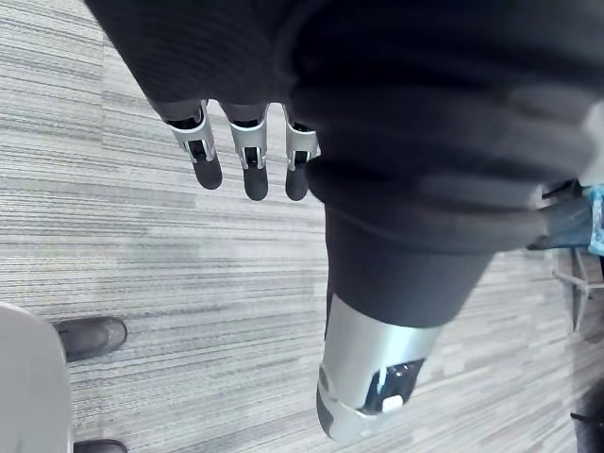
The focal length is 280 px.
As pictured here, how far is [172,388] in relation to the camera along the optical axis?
0.52 m

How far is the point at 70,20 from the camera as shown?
0.51 meters

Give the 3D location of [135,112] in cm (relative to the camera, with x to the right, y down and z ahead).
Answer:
(-33.1, -23.1, 54.3)

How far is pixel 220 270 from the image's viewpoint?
0.58 m

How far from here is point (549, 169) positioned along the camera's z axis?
5.6 cm

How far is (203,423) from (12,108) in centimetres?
63.2

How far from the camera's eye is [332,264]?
0.07 meters

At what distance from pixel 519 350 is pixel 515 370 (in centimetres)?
8.0

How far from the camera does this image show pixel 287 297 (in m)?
0.64

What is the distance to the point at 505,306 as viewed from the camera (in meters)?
1.10

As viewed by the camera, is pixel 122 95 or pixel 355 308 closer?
pixel 355 308

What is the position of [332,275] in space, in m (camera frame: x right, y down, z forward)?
(0.006, 0.010, 0.071)

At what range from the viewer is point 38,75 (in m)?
0.48

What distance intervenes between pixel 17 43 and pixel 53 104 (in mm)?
116

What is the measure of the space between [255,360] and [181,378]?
0.455ft

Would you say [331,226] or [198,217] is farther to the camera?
[198,217]

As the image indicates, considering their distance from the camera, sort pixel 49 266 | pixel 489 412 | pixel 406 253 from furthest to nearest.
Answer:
pixel 489 412, pixel 49 266, pixel 406 253

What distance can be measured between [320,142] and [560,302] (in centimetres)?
178.9

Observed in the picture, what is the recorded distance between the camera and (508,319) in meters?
1.09

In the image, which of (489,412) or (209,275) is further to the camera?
(489,412)

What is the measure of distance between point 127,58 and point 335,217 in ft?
0.24

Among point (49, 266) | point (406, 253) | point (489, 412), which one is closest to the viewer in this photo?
point (406, 253)

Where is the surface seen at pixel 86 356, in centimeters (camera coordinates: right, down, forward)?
(-36.0, 19.6, 45.9)
